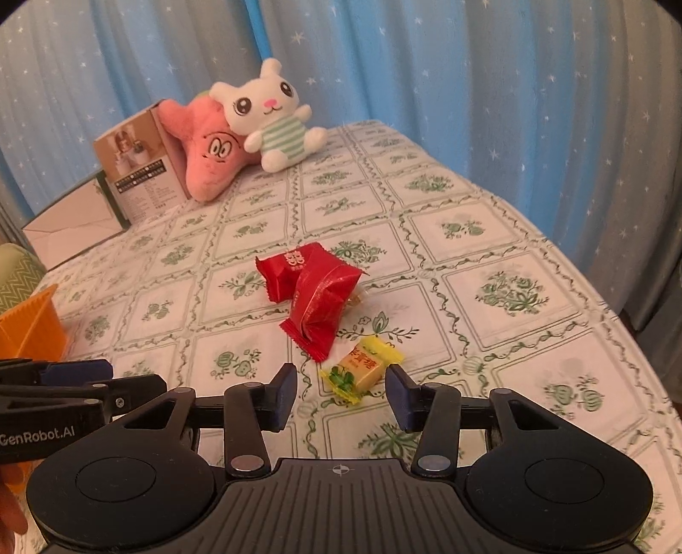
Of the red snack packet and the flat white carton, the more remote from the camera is the flat white carton.
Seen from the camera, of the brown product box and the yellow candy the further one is the brown product box.
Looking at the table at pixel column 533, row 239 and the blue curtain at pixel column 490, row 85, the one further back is the blue curtain.
